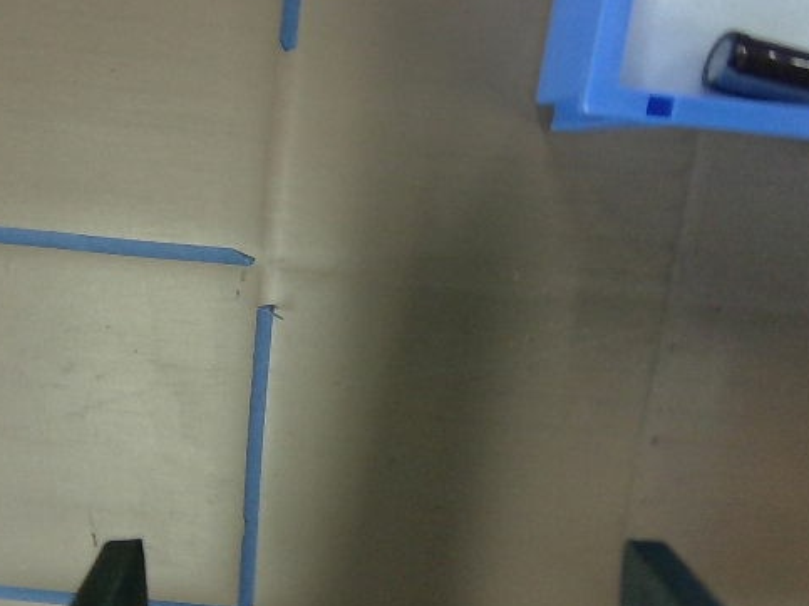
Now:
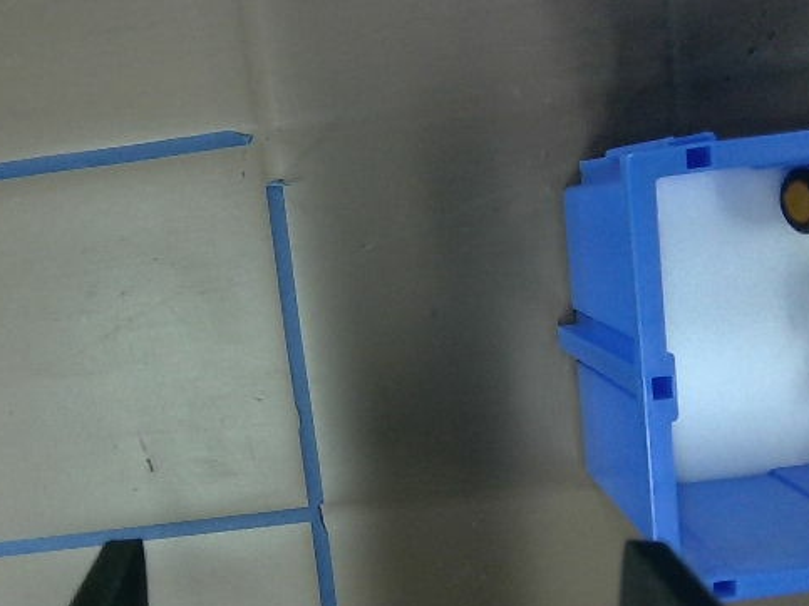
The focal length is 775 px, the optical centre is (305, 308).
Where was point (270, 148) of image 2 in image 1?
[269, 273]
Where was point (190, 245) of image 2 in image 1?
[173, 347]
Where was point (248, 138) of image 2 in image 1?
[250, 259]
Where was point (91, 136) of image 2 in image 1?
[98, 223]
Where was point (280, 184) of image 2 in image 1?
[271, 310]
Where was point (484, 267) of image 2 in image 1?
[449, 429]
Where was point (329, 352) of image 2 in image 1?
[285, 474]
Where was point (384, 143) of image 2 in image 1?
[381, 294]
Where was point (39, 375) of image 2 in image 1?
[2, 435]
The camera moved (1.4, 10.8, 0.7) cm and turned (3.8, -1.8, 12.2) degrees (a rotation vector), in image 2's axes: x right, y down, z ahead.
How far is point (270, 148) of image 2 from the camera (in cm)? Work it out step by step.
In image 1: (269, 273)
Lens distortion: small
With the camera's turn undone = (269, 273) rotated by (-3.8, 1.8, -12.2) degrees = (292, 330)
Parallax in y = 330 − 148 = 182 px
Pixels from centre = 330 − 308 = 22 px
Depth = (focal length × move down − pixels from centre × move ahead) / parallax = (775 × 10.8 − 22 × 0.7) / 182 = (8370 − 15.4) / 182 = 8354.6 / 182 = 45.9 cm
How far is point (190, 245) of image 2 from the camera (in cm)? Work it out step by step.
In image 1: (173, 347)
Lens distortion: small
With the camera's turn undone = (173, 347) rotated by (-3.8, 1.8, -12.2) degrees = (214, 423)
Parallax in y = 423 − 245 = 178 px
Pixels from centre = 423 − 308 = 115 px
Depth = (focal length × move down − pixels from centre × move ahead) / parallax = (775 × 10.8 − 115 × 0.7) / 178 = (8370 − 80.5) / 178 = 8289.5 / 178 = 46.6 cm
